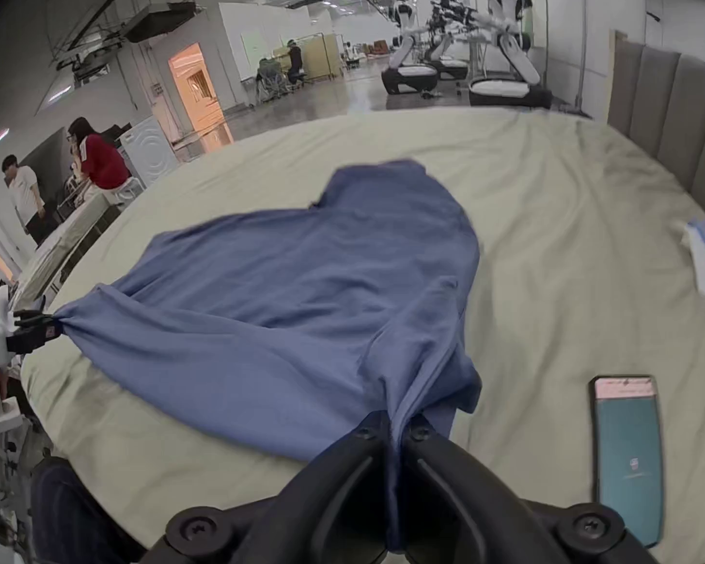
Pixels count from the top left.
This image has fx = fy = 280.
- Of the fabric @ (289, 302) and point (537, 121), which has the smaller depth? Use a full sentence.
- Out of the fabric @ (289, 302) and point (537, 121), closest to the camera is the fabric @ (289, 302).
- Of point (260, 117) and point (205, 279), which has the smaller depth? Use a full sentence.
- Out of point (260, 117) and point (205, 279), closest to the camera is point (205, 279).
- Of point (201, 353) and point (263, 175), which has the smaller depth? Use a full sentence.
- Out of point (201, 353) and point (263, 175), closest to the camera is point (201, 353).
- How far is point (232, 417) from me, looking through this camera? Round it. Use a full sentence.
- The distance from the camera to point (232, 417) comes out to 0.19 metres.
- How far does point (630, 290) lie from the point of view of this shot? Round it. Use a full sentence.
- The depth of point (630, 290) is 0.21 metres.
